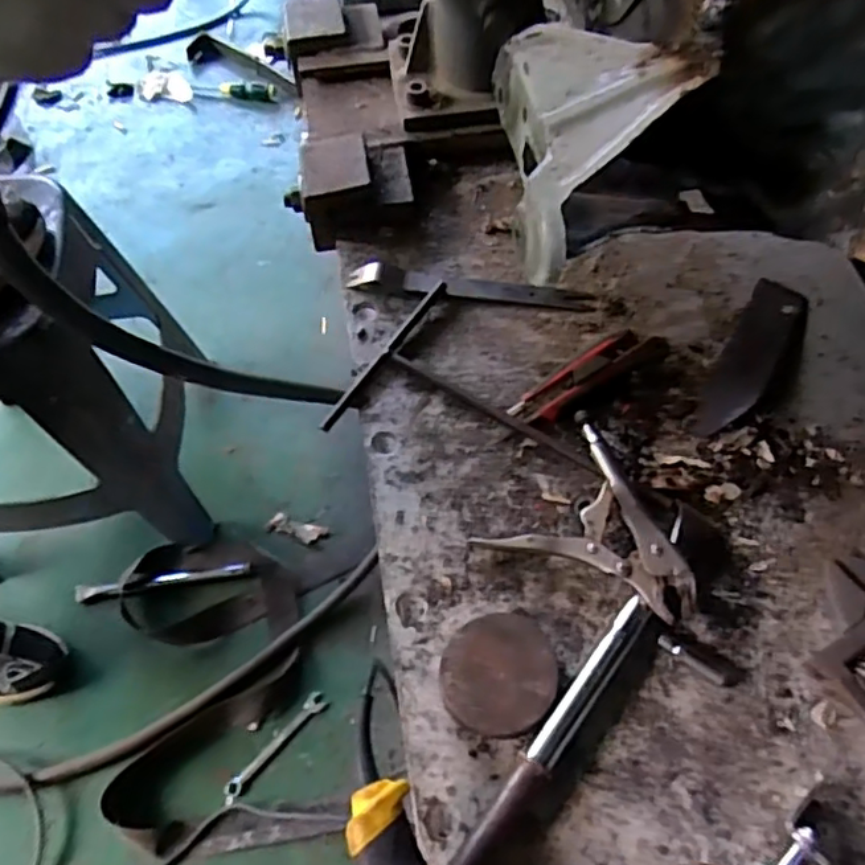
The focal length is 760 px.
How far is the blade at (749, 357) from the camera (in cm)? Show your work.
Edges: (789, 287), (708, 437)
Real span parallel to the image plane ≈ 15.3 cm
Apparent span = √((789 − 708)² + (437 − 287)²) = 170 px
Distance from the camera = focal length × real span ÷ apparent span = 760 × 15.3 ÷ 170 = 68.4 cm
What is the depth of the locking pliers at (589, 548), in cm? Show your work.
Edges: (470, 539), (695, 607)
Real span parallel to the image plane ≈ 18.0 cm
Apparent span = √((695 − 470)² + (607 − 539)²) = 235 px
Distance from the camera = focal length × real span ÷ apparent span = 760 × 18.0 ÷ 235 = 58.2 cm
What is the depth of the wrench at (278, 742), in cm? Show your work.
Edges: (324, 695), (224, 797)
Real span parallel to the image plane ≈ 19.3 cm
Apparent span = √((324 − 224)² + (797 − 695)²) = 143 px
Distance from the camera = focal length × real span ÷ apparent span = 760 × 19.3 ÷ 143 = 102.6 cm
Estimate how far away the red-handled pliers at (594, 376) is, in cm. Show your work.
Edges: (514, 418), (655, 336)
Real span parallel to the image plane ≈ 14.2 cm
Apparent span = √((655 − 514)² + (418 − 336)²) = 163 px
Distance from the camera = focal length × real span ÷ apparent span = 760 × 14.2 ÷ 163 = 66.2 cm
